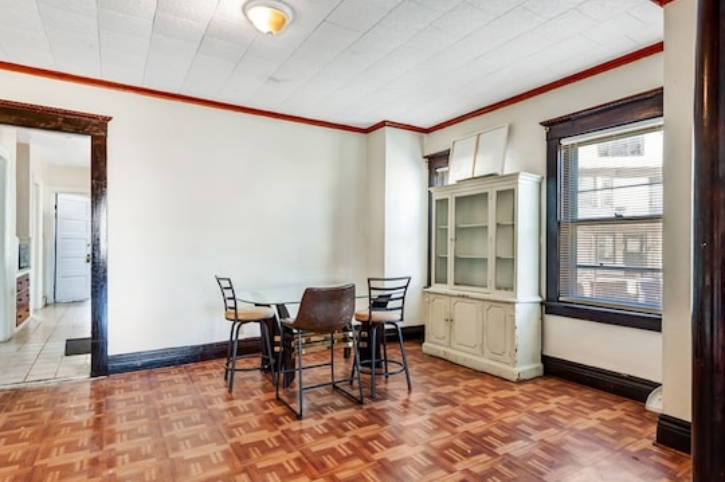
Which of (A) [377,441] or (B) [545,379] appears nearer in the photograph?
(A) [377,441]

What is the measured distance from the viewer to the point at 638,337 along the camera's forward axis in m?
3.21

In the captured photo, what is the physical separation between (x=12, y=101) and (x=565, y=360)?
17.0 feet

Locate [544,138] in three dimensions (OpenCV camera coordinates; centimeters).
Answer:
(169, -94, 395)

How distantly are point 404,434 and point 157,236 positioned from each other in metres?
2.99

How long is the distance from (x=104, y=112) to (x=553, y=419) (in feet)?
14.8

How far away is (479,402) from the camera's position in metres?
3.20

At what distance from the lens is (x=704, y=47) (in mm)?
1727

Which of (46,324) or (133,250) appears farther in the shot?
(46,324)

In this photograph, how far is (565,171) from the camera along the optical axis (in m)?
3.82

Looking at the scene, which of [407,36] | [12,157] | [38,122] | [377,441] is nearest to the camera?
[377,441]

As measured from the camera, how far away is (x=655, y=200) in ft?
10.4

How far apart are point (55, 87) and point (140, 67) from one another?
824 mm

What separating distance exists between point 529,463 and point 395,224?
3.28 m

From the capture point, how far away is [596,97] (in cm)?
352

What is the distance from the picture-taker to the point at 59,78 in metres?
3.73

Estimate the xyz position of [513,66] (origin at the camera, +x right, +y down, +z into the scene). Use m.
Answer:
(1.24, -1.43, 3.50)

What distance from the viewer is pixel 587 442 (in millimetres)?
2520

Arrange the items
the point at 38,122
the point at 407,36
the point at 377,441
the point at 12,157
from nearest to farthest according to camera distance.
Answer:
the point at 377,441 < the point at 407,36 < the point at 38,122 < the point at 12,157

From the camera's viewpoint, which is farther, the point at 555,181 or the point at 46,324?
the point at 46,324

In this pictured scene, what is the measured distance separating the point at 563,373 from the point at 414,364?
1.36 m

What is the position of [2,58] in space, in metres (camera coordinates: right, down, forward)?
(-2.85, -1.44, 3.43)

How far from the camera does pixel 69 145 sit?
6410mm
